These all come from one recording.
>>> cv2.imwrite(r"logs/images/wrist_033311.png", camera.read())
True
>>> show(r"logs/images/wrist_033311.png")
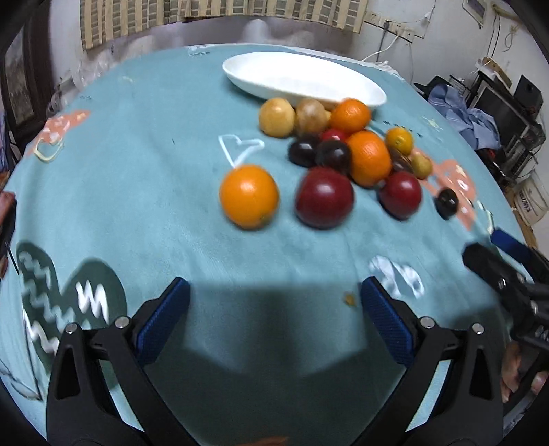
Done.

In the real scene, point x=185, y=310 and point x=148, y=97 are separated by 294 mm, point to point.
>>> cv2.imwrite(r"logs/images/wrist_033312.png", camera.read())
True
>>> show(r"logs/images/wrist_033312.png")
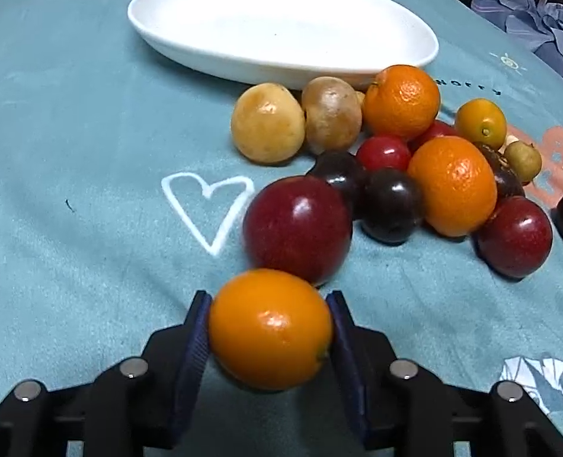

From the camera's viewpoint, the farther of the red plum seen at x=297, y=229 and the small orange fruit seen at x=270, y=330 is the red plum.
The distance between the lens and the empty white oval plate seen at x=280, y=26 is 285 mm.
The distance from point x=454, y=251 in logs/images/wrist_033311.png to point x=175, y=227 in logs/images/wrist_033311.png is 232 mm.
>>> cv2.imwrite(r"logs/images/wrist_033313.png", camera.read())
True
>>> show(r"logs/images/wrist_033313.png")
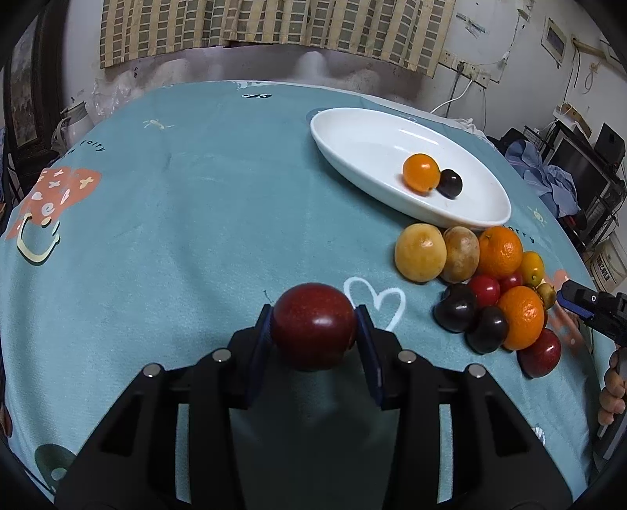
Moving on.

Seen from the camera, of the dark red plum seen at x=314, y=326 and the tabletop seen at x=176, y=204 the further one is the tabletop.
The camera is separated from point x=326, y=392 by 101 mm.
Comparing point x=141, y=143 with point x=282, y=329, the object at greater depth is point x=141, y=143.
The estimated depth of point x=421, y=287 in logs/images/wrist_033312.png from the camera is 144 mm.
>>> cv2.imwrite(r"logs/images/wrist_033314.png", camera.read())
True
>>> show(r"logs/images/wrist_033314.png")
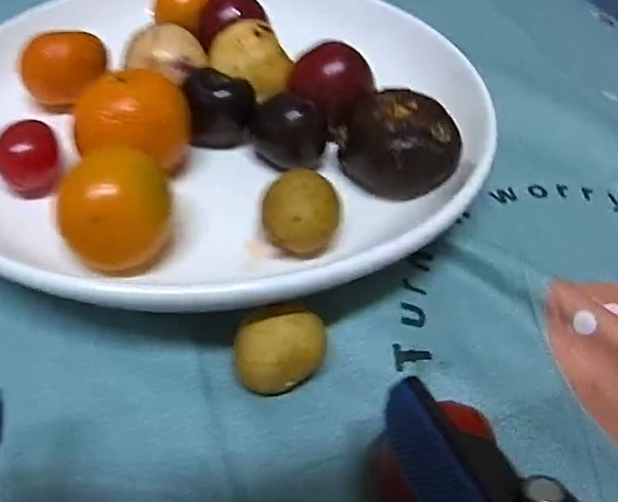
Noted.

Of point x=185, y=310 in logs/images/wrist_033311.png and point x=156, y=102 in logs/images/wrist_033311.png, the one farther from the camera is point x=156, y=102 in logs/images/wrist_033311.png.
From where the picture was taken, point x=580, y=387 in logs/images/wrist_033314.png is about 160 mm away.
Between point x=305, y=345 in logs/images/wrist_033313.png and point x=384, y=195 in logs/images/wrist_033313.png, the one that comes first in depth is point x=305, y=345 in logs/images/wrist_033313.png.
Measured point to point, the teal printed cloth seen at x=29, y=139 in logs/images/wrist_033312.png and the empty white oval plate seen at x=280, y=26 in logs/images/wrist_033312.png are 226 mm apart.
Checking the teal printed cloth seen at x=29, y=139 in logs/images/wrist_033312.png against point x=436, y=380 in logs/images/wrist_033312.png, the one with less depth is point x=436, y=380 in logs/images/wrist_033312.png.
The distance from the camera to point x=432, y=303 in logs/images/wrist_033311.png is 110 mm.
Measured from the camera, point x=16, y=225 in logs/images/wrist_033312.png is 131 mm away.
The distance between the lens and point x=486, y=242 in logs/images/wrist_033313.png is 149 mm.
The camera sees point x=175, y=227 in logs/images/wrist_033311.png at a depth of 127 mm.
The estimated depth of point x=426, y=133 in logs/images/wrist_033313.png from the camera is 318 mm.
